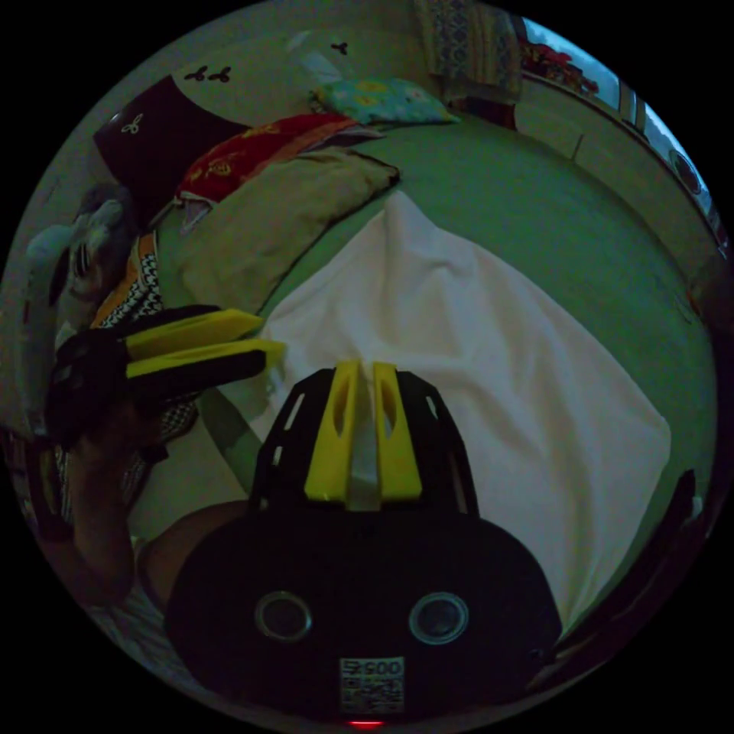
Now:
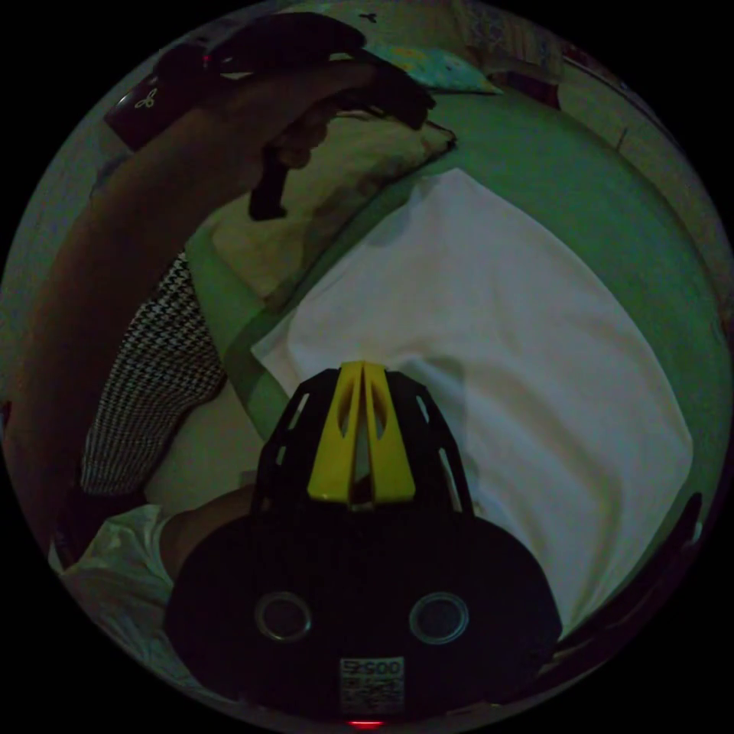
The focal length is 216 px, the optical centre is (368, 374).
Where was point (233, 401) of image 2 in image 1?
[205, 437]
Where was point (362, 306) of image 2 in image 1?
[308, 337]
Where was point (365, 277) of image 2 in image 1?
[311, 310]
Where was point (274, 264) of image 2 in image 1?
[235, 300]
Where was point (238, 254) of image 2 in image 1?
[204, 291]
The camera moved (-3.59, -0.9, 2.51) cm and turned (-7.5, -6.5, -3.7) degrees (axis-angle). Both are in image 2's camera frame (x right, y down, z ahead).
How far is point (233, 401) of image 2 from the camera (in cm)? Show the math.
Same point in image 1: (205, 437)
Lens distortion: too large to triangulate
Estimated depth ~ 106.6 cm
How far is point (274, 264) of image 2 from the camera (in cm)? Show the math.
Same point in image 1: (235, 300)
Lens distortion: too large to triangulate
Estimated depth ~ 30.6 cm
